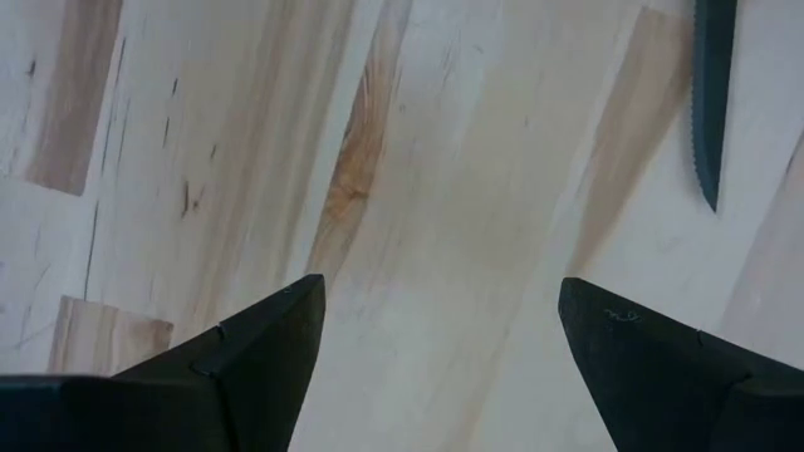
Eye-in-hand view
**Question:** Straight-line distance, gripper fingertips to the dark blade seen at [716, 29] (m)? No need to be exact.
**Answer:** That's about 0.15 m.

